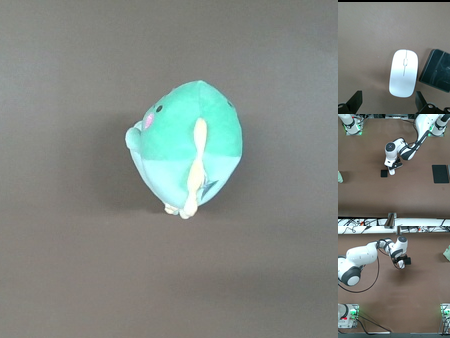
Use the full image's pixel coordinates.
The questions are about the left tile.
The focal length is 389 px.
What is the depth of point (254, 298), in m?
0.584
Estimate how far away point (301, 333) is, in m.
0.595
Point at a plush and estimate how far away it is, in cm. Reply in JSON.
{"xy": [189, 149], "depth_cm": 36.3}
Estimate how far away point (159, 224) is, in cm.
56.4
